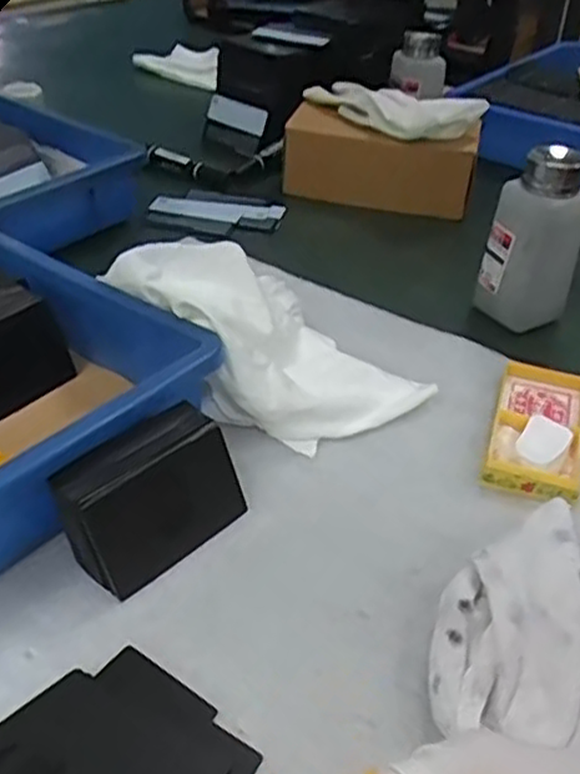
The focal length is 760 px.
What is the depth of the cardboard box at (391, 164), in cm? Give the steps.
Endpoints: (284, 149), (473, 172)
Real size ≈ 18.3 cm
Apparent size = √((473 − 284)² + (172 − 149)²) = 190 px
Depth = focal length × real size ÷ apparent size = 760 × 18.3 ÷ 190 = 73.2 cm
